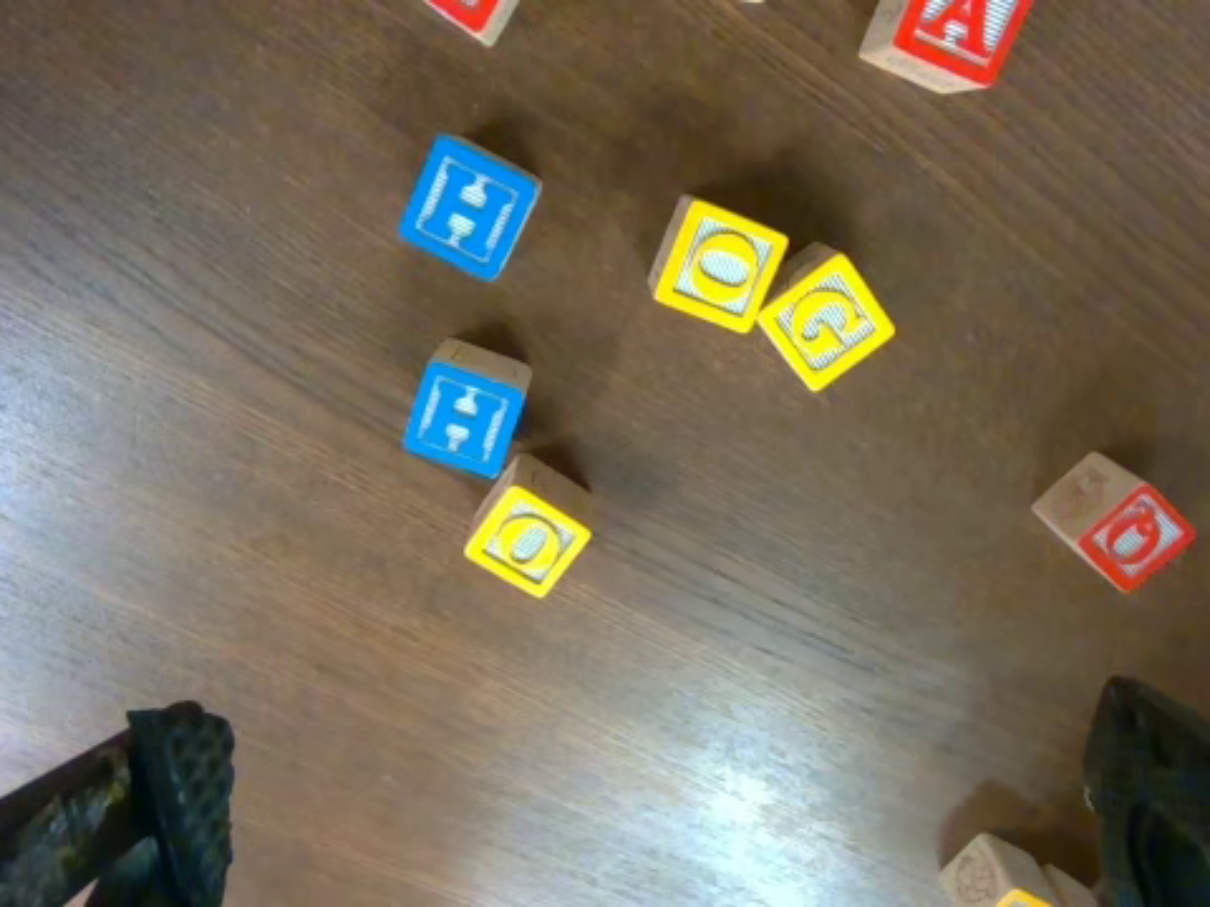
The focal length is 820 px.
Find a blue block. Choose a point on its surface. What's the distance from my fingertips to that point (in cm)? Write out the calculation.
Where the fingertips would meet: pixel (626, 745), depth ≈ 9.5 cm
Blue block: pixel (467, 404), depth ≈ 24.4 cm
Ahead = object depth − fingertip depth = 24.4 − 9.5 = 14.9 cm
Right of the fingertips ≈ -4.9 cm
Down from the fingertips ≈ -4.9 cm
Total distance = √(ahead² + right² + down²) = √(14.9² + (-4.9)² + (-4.9)²) = 16.4 cm
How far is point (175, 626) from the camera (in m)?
0.30
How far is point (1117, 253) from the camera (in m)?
0.27
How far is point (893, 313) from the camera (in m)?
0.27
